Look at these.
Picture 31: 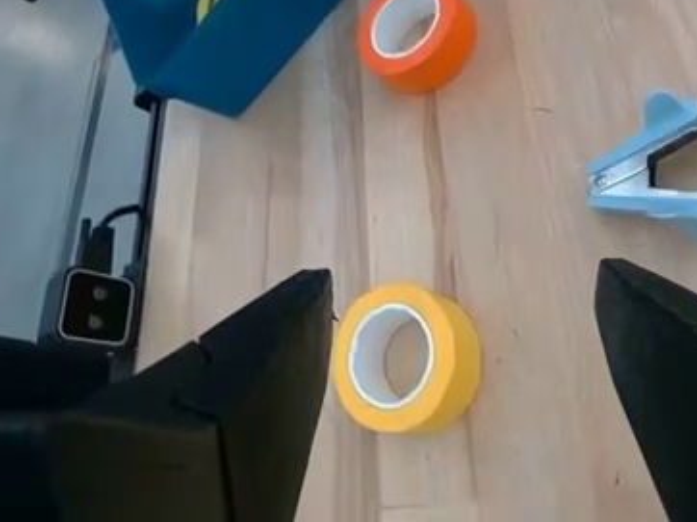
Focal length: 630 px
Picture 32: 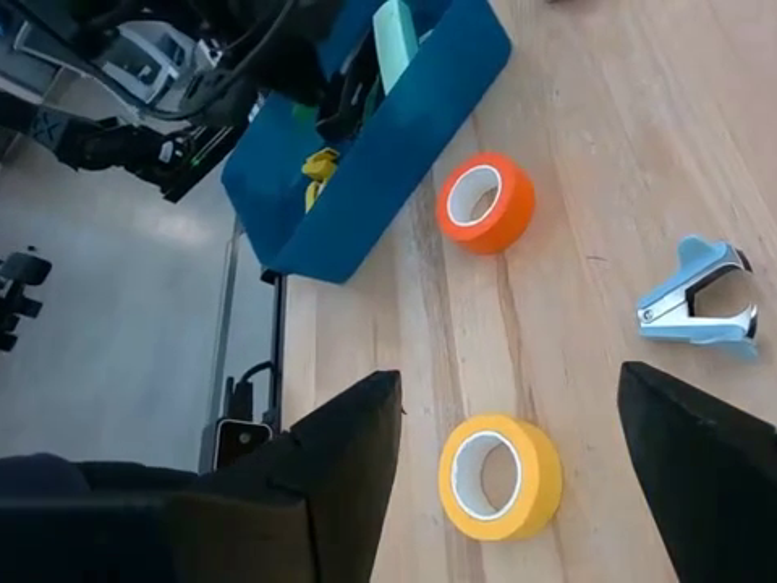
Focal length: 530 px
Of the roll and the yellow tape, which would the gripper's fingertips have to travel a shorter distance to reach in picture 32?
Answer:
The yellow tape.
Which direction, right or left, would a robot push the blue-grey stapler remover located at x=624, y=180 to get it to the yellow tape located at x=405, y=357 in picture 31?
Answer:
Left.
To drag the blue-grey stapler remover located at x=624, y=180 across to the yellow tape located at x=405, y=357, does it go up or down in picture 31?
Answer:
Down.
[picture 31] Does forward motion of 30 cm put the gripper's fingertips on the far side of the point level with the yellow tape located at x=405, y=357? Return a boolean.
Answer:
True
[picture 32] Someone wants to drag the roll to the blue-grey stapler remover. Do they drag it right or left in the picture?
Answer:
Right.
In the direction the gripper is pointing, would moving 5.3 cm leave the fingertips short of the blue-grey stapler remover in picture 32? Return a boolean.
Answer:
True
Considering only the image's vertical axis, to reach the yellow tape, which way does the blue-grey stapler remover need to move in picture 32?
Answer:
Down.
